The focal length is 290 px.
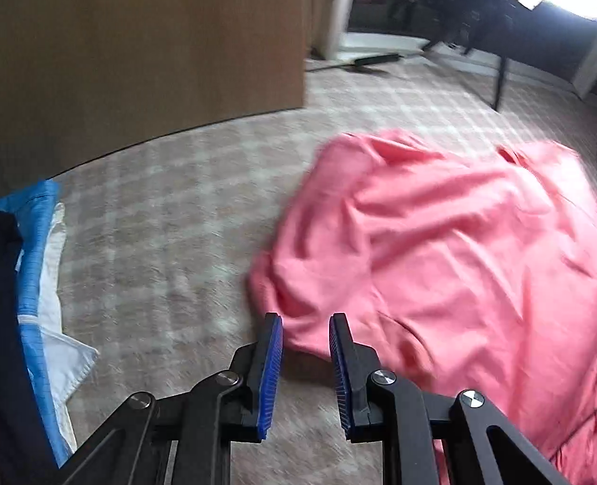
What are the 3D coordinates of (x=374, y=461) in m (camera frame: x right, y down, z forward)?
(0.048, 0.143, 0.146)

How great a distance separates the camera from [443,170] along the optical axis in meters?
0.24

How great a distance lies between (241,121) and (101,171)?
0.519 ft

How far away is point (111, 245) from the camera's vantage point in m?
0.21

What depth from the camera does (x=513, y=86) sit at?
1.325 ft

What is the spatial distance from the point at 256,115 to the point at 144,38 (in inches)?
5.68

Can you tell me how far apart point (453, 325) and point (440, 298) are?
0.02 meters

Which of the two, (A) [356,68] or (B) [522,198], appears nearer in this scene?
(B) [522,198]

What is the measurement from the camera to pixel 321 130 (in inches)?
10.97

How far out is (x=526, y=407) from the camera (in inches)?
5.48

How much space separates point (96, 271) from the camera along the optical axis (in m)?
0.20

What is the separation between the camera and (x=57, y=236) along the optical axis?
215 mm

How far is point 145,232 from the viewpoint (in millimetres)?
214

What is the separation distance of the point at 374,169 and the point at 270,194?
8.6cm

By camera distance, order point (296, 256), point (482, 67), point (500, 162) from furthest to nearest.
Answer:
point (482, 67) > point (500, 162) > point (296, 256)

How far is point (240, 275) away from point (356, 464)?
15.4cm

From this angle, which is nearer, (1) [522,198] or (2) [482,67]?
(1) [522,198]

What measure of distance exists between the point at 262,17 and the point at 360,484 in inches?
14.52

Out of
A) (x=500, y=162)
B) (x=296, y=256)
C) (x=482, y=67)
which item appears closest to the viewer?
(x=296, y=256)

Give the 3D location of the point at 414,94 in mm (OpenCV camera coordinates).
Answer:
(152, -196, 329)

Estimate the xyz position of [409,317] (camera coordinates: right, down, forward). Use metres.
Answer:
(0.075, 0.051, 0.182)

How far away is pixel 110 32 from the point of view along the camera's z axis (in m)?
0.16
